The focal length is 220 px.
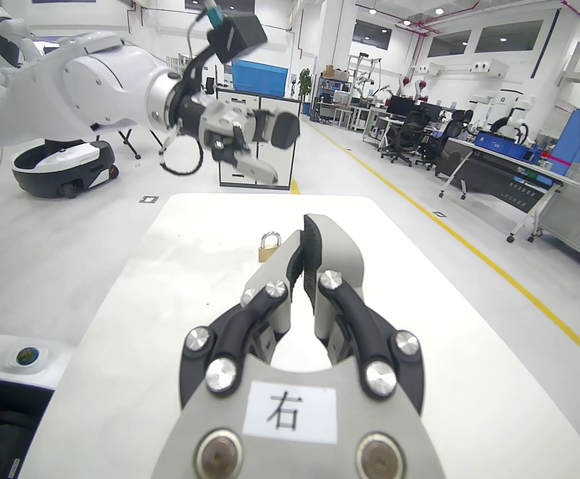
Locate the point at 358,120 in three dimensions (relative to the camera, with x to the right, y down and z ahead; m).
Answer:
(1.791, -2.915, 5.888)

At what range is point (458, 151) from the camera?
333.3 centimetres

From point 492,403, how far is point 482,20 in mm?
8236

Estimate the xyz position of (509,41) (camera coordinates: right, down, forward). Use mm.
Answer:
(5143, -4421, 4508)

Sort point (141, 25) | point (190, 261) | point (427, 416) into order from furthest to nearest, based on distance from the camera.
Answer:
point (141, 25) → point (190, 261) → point (427, 416)

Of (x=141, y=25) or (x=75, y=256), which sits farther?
(x=141, y=25)

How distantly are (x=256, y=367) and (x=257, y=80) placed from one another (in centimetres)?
259.9

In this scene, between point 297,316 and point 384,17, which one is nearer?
point 297,316

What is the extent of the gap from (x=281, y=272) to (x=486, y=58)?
8.143m

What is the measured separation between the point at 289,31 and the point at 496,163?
6012mm

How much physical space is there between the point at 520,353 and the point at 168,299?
5.457 ft

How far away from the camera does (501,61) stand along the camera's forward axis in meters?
4.722

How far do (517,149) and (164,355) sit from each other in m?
3.180

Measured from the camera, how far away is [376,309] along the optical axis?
34.1 cm

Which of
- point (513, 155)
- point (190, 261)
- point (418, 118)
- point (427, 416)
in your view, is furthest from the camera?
point (418, 118)

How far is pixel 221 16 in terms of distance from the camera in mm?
189

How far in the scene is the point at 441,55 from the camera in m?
5.845

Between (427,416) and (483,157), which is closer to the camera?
(427,416)

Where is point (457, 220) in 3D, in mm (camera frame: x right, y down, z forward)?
(1801, -72, 2318)

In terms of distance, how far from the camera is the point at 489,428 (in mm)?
209

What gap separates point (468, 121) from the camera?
3.359m

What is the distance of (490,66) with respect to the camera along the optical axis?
4.747 m

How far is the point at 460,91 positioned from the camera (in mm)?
5574
